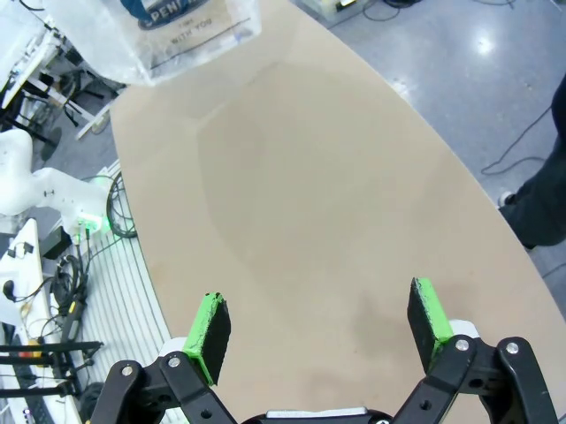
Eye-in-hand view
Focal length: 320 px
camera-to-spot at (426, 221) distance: 47.5 centimetres
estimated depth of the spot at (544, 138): 110.9 centimetres
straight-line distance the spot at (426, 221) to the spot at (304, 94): 34.4 centimetres
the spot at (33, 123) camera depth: 181.7 centimetres
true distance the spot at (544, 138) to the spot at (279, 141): 136.0 centimetres
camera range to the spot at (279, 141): 59.8 centimetres
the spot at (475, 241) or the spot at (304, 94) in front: The spot at (475, 241)
